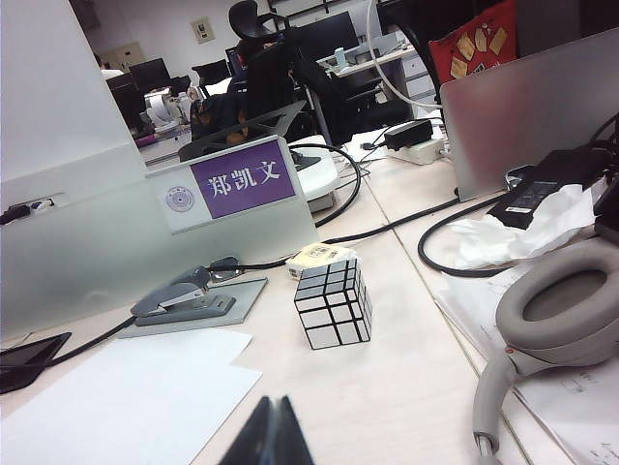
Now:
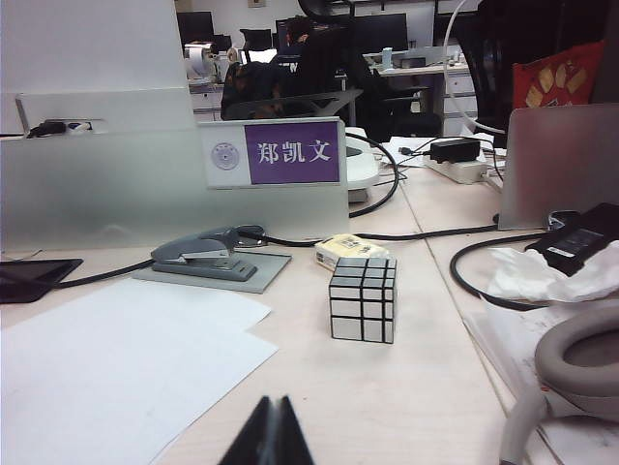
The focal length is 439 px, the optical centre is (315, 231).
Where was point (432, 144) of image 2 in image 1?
[385, 135]
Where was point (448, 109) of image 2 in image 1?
[411, 92]
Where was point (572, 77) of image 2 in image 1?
[492, 39]
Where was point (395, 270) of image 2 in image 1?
[355, 270]
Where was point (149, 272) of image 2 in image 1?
[133, 329]
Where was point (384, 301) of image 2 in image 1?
[349, 302]
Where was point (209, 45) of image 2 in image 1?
[167, 90]
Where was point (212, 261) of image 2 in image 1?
[190, 303]
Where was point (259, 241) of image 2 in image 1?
[236, 271]
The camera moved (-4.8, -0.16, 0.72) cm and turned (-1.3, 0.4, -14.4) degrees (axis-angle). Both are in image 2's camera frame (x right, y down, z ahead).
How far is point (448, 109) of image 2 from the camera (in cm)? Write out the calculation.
Same point in image 1: (411, 92)
Lens distortion: small
With the camera's turn undone = (411, 92) rotated by (1.3, -0.4, 14.4) degrees = (441, 109)
Parallax in x = 441 - 448 = -7 px, too small to triangulate
Estimated depth ≈ 357.6 cm
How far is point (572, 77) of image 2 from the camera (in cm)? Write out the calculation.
Same point in image 1: (492, 39)
Lens distortion: small
With the camera's turn undone = (492, 39) rotated by (1.3, -0.4, 14.4) degrees = (534, 78)
Parallax in x = 534 - 572 = -38 px
Pixels from centre = 534 - 315 = 219 px
Depth = (focal length · move right - pixels from centre · move ahead) / parallax = (439 · (-4.8) - 219 · 0.72) / (-38) = (-2107.2 - 157.68) / (-38) = -2264.88 / (-38) = 59.6 cm
